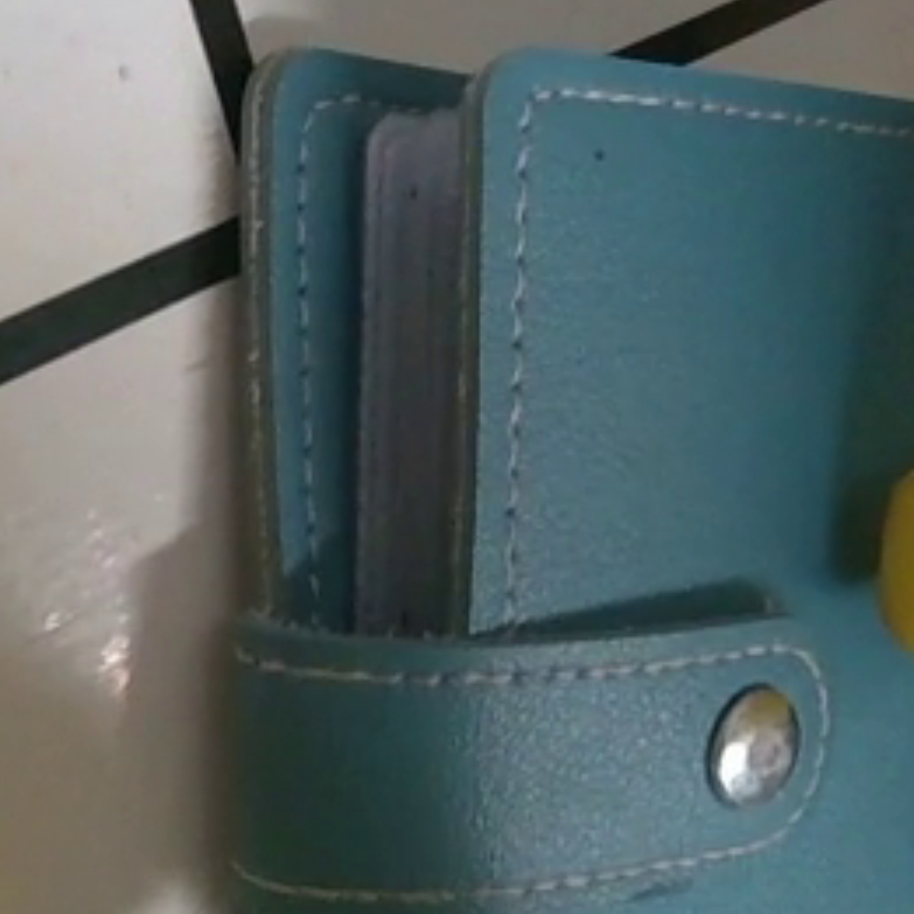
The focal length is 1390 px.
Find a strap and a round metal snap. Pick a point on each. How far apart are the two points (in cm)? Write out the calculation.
Strap: pixel (432, 782), depth ≈ 9.8 cm
Round metal snap: pixel (758, 730), depth ≈ 10.9 cm
Offset across the image ≈ 2.7 cm
Depth offset = 10.9 - 9.8 = 1.1 cm
Straight-line distance = √(offset across the image² + depth offset²) = √(2.7² + 1.1²) = 2.9 cm
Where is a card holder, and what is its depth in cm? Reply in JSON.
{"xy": [611, 327], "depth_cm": 10.1}
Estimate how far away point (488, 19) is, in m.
0.116
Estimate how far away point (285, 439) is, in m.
0.101
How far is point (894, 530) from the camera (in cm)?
11.6
